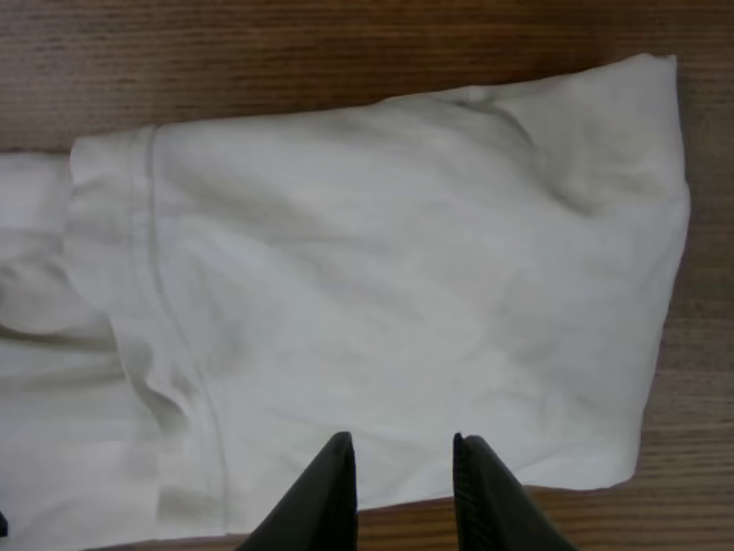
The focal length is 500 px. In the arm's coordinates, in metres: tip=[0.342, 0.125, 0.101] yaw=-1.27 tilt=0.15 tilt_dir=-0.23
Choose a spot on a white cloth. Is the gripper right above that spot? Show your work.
White cloth: at (378, 270)
Going straight down, the gripper lands at: (396, 286)
Gap right in the image: about -0.007 m
Gap up in the image: about 0.006 m
Image right, in the arm's axes = (cos(yaw), sin(yaw)) = (cos(-1.27), sin(-1.27)) = (0.296, -0.955)
Image up, in the arm's axes = (-sin(yaw), cos(yaw)) = (0.955, 0.296)
Move = gap right * image right + gap up * image up = -0.007 * (0.296, -0.955) + 0.006 * (0.955, 0.296) = (0.004, 0.008) m
Goal = tip + move = (0.342, 0.125) + (0.004, 0.008) = (0.346, 0.133) m
Length of the move = sqrt(0.004^2 + 0.008^2) = 0.009 m
Lined up (within 0.02 m)? 0.009 < 0.02, so yes
